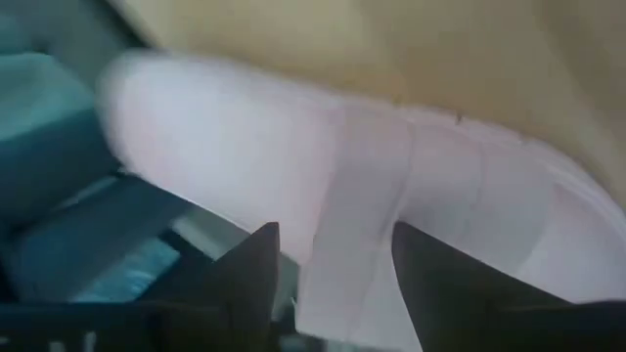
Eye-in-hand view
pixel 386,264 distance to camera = 4.8 inches
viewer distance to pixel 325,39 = 5.2 inches
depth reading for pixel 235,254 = 3.1 inches
